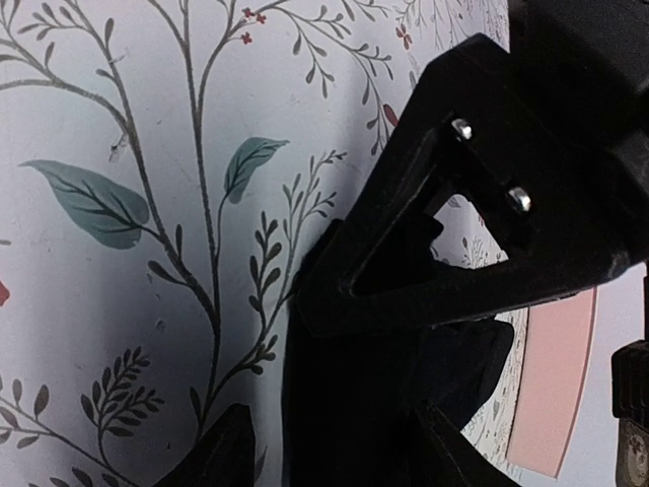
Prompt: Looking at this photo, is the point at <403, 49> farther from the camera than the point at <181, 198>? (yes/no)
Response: Yes.

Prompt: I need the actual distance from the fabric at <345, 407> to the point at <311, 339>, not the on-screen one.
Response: 0.024 metres.

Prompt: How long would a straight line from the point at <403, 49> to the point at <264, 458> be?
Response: 0.192 metres.

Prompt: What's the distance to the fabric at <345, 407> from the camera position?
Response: 0.098 metres.

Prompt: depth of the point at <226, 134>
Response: 0.092 metres.

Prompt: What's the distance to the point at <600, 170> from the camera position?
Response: 0.049 metres.

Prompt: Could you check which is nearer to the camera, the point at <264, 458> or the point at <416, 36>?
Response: The point at <264, 458>.

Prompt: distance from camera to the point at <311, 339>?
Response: 0.107 metres.

